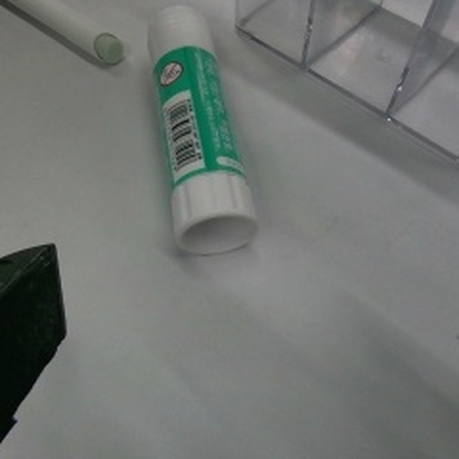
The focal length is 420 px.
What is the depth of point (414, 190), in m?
0.15
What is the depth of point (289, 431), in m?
0.11
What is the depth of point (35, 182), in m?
0.15
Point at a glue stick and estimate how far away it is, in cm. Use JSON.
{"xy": [213, 205], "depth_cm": 11.8}
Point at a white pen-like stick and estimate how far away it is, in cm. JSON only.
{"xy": [69, 23], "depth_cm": 18.9}
